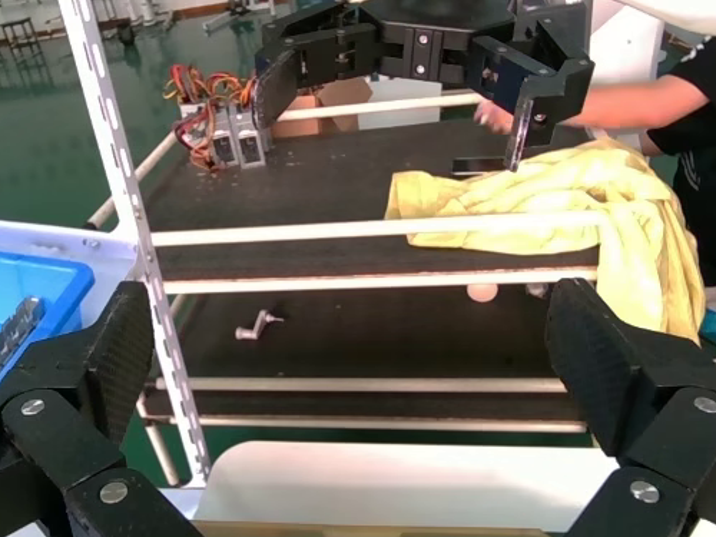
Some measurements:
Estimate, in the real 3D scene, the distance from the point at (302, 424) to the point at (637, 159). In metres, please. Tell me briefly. Around 0.9 m.
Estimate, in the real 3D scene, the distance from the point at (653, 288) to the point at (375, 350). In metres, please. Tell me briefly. Around 0.7 m.
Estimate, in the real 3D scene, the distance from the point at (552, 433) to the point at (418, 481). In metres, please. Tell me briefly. Around 0.8 m.
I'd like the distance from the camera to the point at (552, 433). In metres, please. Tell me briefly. Around 1.5 m.
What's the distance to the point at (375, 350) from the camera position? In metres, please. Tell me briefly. I'd say 1.6 m.
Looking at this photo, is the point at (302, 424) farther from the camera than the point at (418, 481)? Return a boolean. True
